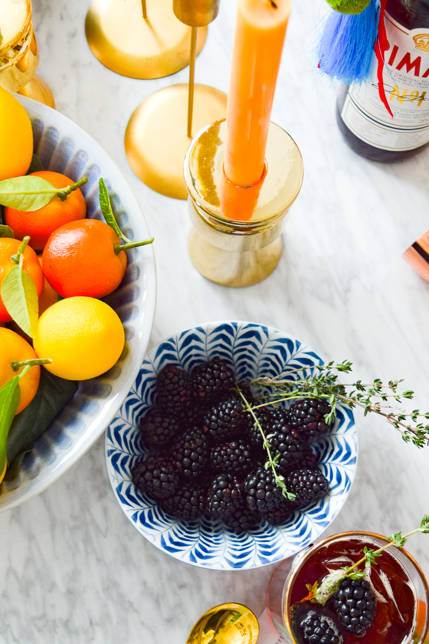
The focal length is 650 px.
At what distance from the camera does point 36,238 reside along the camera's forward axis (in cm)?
55

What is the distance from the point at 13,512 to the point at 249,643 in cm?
26

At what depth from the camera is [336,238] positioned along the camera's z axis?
2.31 ft

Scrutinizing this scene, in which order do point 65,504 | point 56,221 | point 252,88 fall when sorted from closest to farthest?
point 252,88, point 56,221, point 65,504

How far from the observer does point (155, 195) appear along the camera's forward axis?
27.6 inches

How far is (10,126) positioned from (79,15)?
0.31 m

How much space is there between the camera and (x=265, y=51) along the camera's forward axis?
0.41 metres

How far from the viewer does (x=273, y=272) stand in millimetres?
693

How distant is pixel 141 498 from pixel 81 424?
0.34 ft

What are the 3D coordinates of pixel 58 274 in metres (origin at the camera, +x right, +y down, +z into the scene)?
(-0.12, -0.04, 0.51)

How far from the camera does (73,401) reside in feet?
1.74

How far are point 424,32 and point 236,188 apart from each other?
7.4 inches

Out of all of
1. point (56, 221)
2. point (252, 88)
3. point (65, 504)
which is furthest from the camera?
point (65, 504)

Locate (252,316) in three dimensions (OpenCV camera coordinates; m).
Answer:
(0.04, -0.01, 0.68)

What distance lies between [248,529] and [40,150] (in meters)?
0.38

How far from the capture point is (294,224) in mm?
706

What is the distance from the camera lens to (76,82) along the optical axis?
733 millimetres

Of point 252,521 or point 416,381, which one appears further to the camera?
point 416,381

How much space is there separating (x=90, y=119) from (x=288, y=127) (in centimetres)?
22

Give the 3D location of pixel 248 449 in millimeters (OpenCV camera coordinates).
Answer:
(30, 112, 569)

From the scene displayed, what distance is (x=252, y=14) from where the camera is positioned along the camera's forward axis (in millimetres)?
391

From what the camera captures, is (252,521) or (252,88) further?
(252,521)

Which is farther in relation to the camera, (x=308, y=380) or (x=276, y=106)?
(x=276, y=106)
